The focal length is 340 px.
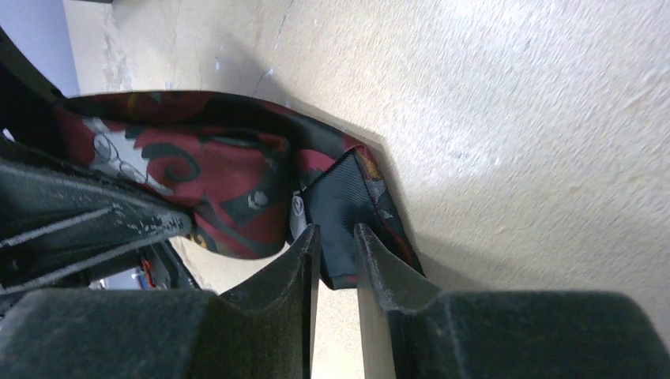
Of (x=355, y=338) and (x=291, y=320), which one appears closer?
(x=291, y=320)

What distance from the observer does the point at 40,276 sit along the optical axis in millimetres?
150

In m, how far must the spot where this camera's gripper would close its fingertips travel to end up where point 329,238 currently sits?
0.014

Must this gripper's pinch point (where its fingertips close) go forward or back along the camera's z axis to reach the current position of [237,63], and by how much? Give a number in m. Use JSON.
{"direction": "forward", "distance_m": 0.041}

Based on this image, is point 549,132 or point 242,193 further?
point 242,193

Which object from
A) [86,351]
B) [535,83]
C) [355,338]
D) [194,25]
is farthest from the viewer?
[194,25]

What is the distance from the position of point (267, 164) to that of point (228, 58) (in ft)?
0.283

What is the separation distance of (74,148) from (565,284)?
19.5 cm

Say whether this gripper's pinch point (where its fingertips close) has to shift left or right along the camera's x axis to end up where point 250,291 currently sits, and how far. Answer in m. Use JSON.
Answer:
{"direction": "left", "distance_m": 0.019}

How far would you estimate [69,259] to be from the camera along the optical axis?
0.509 ft

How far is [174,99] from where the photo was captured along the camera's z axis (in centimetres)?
15.7

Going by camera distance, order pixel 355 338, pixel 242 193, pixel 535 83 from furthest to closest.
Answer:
pixel 355 338 → pixel 242 193 → pixel 535 83

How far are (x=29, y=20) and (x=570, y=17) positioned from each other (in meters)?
0.622

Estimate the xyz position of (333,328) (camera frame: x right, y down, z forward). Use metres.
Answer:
(-0.004, 0.074, 0.190)

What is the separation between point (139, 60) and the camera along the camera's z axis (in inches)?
11.75

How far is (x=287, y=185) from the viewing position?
0.540ft

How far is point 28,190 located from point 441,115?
6.35 inches

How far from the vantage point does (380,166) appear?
137 mm

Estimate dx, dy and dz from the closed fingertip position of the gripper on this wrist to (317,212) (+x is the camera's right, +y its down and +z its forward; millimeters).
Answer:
(-10, -7, 13)

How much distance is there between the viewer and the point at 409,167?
128 millimetres

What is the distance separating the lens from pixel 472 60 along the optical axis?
102 mm

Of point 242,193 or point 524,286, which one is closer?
point 524,286

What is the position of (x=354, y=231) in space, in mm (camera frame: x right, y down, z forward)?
(5, 15, 145)

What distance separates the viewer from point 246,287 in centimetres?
8.0

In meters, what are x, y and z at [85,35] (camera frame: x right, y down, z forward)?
(-0.307, -0.192, 0.407)

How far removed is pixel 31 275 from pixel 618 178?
0.722 ft

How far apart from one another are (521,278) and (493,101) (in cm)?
5.6
